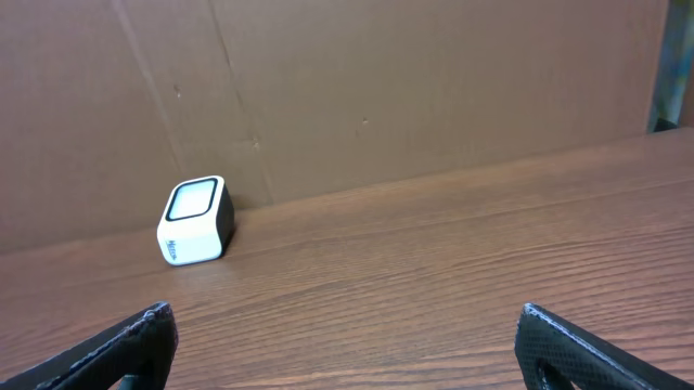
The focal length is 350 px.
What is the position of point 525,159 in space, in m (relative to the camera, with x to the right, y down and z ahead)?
(0.313, -0.058, 0.604)

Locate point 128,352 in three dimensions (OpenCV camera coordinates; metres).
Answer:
(-0.047, 0.034, 0.075)

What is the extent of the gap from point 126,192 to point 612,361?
29.66 inches

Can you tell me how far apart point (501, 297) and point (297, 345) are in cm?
20.2

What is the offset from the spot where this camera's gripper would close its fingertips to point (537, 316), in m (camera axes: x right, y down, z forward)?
(0.047, -0.005, -0.010)

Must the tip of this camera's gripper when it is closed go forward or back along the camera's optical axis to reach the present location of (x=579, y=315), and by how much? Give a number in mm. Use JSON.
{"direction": "forward", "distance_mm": 206}

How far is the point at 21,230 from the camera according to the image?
0.698m

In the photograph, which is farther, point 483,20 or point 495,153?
point 495,153

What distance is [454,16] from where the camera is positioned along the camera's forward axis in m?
0.528

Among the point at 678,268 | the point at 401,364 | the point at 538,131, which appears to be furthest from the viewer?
the point at 538,131

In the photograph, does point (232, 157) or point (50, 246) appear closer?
point (232, 157)

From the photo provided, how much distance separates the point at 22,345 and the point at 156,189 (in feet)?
0.993

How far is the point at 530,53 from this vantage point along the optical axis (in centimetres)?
54.7

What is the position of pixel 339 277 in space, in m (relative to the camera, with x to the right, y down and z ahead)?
(-0.005, 0.100, 0.417)

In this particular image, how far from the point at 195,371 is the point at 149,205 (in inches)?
17.02

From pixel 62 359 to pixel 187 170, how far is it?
62.5cm

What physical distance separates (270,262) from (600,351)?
44.2 centimetres

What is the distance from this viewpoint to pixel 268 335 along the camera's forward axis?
14.06 inches

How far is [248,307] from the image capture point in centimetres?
40.4

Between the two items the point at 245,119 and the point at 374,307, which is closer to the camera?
the point at 374,307

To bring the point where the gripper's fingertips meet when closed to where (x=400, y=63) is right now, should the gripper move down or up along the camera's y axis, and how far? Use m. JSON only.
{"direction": "up", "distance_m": 0.241}

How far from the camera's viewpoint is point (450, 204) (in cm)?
52.2

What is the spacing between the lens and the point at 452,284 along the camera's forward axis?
36.9cm

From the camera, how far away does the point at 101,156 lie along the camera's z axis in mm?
632

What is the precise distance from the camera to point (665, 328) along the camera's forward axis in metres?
0.275

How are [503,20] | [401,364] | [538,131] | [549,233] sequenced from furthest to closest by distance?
1. [538,131]
2. [503,20]
3. [549,233]
4. [401,364]

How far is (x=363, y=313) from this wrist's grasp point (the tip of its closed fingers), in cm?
27.8
